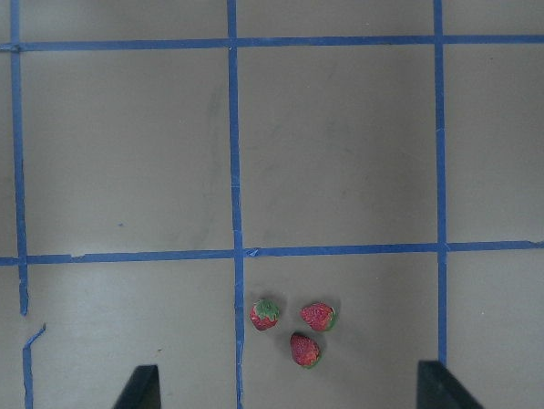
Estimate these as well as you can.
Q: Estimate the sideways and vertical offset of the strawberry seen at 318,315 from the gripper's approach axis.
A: Right 0.056 meters and down 0.078 meters.
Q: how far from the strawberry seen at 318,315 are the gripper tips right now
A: Roughly 0.313 meters.
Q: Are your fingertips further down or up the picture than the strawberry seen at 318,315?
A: Down.
